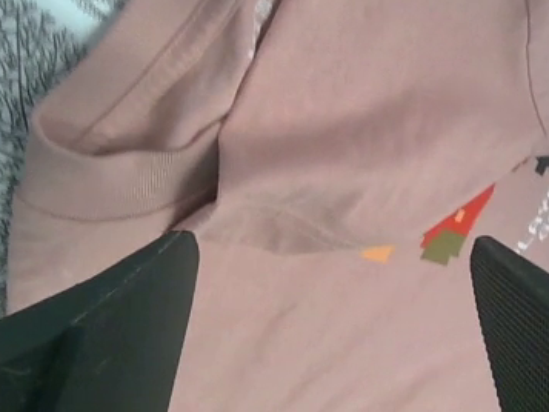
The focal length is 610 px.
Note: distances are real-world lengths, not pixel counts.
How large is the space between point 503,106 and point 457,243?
3.45 inches

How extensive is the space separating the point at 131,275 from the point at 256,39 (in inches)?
4.65

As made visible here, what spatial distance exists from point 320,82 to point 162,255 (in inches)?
4.95

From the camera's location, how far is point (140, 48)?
18.6 cm

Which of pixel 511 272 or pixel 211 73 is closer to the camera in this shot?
pixel 511 272

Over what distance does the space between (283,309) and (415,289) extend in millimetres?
99

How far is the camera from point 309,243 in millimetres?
265

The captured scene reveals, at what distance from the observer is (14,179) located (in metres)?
0.186

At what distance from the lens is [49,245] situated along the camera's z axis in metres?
0.196

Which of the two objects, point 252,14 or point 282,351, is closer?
point 252,14

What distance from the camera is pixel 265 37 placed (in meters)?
0.210

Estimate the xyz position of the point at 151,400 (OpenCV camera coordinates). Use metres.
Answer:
(-0.024, 0.038, 0.123)

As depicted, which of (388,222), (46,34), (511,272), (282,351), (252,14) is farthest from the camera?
(282,351)

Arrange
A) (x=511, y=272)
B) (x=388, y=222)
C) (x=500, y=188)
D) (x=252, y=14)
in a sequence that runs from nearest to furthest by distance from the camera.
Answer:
(x=511, y=272)
(x=252, y=14)
(x=388, y=222)
(x=500, y=188)

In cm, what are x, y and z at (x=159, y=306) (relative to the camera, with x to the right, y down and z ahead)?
(-2.3, 2.0, 12.6)

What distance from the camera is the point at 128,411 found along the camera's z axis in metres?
0.110

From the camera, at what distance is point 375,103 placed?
0.831 ft

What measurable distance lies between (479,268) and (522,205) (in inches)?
10.48

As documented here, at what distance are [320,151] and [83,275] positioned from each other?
9.6cm

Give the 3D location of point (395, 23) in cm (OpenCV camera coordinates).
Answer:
(5.0, -7.5, 24.0)

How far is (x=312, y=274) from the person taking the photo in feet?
0.937

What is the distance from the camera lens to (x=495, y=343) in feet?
0.402
